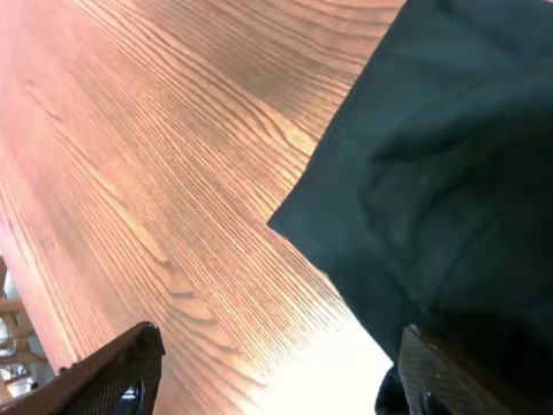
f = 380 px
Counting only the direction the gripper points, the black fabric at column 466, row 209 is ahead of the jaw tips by 3.3 in.
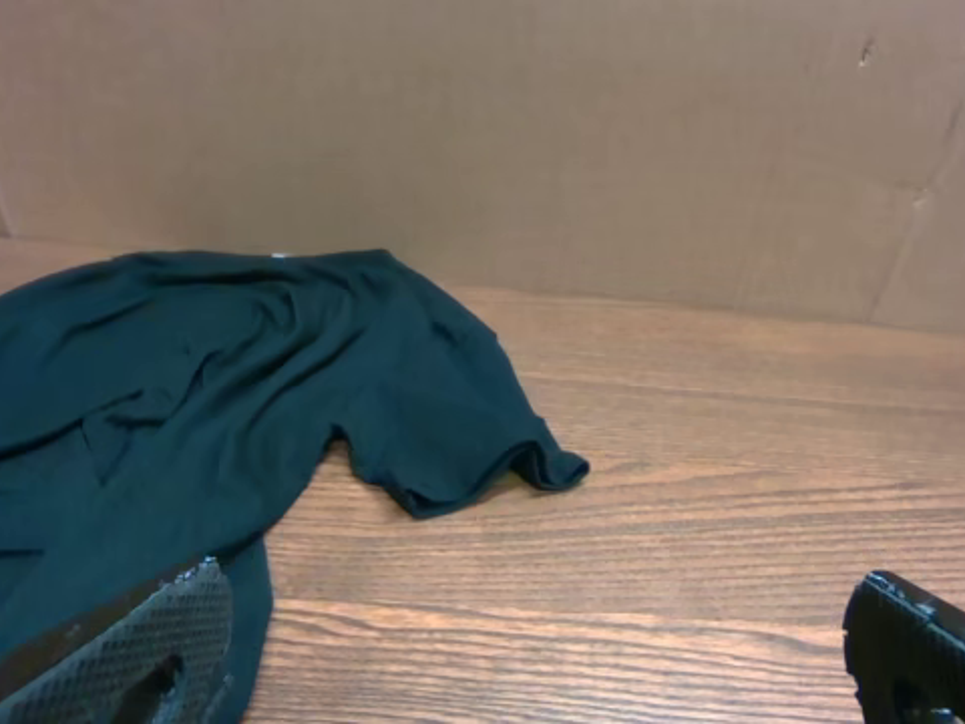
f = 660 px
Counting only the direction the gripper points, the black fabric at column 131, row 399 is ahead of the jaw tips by 10.0 in.
